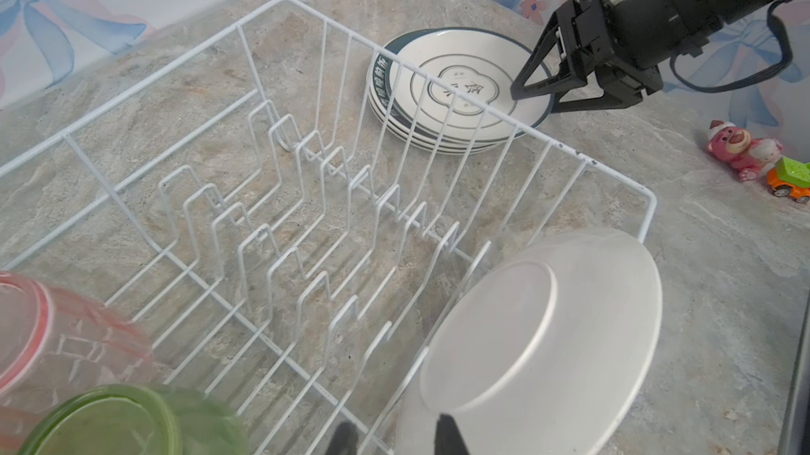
To get farther from the pink translucent tumbler, which way should the gripper slide sideways in the camera's view, left or right? Right.
Turning the picture 90 degrees anticlockwise into portrait, which half would hold the pink translucent tumbler, the bottom or top? Bottom.
